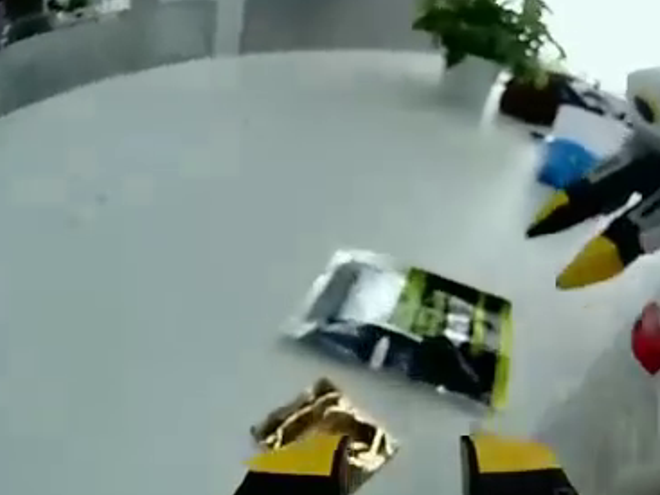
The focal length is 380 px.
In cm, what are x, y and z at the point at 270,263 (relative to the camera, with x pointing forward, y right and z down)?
(31.0, -4.9, 1.3)

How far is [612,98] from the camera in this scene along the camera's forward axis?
43.78 inches

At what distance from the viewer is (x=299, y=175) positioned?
43.2cm

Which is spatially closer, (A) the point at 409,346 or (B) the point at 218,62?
(A) the point at 409,346

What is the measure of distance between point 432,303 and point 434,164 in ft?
0.917

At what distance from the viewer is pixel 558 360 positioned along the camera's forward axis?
0.257 meters

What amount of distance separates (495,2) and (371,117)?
470 millimetres

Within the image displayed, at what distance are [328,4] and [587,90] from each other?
2054 mm

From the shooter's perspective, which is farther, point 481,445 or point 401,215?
point 401,215

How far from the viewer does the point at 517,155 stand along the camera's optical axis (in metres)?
0.620

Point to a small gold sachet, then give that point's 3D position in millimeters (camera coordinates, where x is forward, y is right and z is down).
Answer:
(324, 420), at (207, -6, 100)

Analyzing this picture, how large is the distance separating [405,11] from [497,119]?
1.852 m

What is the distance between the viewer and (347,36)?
2.488 meters

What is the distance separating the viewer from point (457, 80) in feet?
2.616

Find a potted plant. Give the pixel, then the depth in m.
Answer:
(490, 20), 0.714 m

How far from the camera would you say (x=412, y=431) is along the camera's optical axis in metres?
0.207

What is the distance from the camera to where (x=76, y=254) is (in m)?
0.289

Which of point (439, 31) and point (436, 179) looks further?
point (439, 31)

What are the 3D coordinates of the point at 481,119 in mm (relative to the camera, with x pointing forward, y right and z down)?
(761, 322, -287)

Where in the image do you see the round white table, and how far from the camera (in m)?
[103, 245], 0.302 m

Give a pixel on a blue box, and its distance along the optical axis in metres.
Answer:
[565,162], 0.508 metres
